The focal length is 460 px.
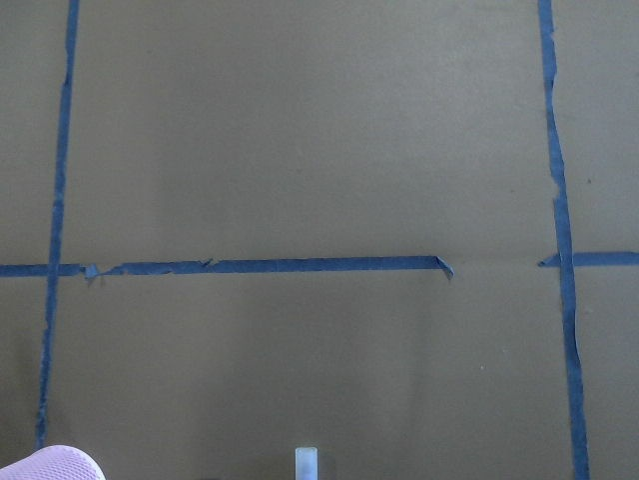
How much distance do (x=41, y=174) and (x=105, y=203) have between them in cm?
6.6

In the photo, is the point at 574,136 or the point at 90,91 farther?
the point at 90,91

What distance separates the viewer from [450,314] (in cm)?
33.8

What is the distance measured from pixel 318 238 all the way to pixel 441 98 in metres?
0.146

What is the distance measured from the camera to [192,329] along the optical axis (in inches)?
14.10

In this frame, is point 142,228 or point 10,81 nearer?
point 142,228

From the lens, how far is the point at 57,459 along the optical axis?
334mm

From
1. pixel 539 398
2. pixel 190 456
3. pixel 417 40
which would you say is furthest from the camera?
pixel 417 40

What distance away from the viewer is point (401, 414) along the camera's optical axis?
1.088ft

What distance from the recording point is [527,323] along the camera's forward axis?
331mm

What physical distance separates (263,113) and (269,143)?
26mm

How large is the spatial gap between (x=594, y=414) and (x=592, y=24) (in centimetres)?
29.1

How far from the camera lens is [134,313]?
0.365 meters

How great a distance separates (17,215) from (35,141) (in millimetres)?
65

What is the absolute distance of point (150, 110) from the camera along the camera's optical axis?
389mm

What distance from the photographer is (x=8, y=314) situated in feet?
1.237

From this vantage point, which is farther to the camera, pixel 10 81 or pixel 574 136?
pixel 10 81

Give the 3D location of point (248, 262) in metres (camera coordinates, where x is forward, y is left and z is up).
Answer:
(0.361, 0.057, -0.019)

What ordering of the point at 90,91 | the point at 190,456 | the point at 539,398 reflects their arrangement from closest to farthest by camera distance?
the point at 539,398 → the point at 190,456 → the point at 90,91

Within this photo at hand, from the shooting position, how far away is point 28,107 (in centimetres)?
40.3

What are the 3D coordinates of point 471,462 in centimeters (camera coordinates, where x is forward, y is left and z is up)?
(32.2, -10.5, -15.6)

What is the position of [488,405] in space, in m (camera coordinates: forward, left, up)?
(0.326, -0.119, -0.118)

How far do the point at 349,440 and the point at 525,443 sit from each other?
122mm
